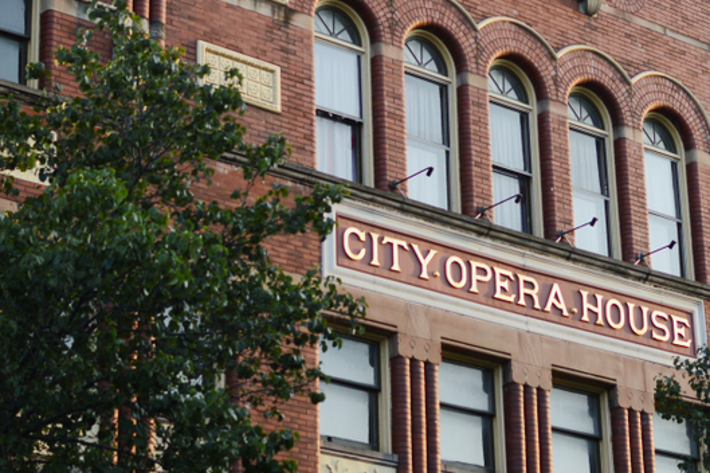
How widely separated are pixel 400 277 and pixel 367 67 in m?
3.07

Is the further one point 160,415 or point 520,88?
point 520,88

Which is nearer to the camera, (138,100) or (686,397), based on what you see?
(138,100)

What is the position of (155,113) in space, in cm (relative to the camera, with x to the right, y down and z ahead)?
(-166, -102, 1411)

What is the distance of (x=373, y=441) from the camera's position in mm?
20643

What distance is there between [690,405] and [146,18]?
26.6ft

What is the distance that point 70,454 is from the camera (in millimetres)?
13035

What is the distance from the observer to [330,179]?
21.2 meters

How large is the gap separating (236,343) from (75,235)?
154 cm

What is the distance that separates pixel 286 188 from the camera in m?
14.2

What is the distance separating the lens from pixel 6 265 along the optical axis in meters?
13.0

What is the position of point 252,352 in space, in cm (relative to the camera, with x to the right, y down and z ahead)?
(-86, 98, 1439)

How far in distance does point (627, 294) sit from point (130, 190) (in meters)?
10.9

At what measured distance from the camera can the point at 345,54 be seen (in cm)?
2240

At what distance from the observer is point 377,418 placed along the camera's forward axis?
20817 millimetres

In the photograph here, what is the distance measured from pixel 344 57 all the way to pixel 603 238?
4693 mm

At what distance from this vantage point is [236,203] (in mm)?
20660

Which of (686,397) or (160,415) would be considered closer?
(160,415)

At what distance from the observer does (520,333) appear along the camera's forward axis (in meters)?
22.0

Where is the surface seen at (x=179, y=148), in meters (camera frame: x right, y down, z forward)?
(-1.47, -0.74, 14.18)

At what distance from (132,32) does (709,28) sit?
46.3 feet

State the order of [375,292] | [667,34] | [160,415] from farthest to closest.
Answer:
1. [667,34]
2. [375,292]
3. [160,415]

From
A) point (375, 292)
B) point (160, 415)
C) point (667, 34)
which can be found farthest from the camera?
point (667, 34)
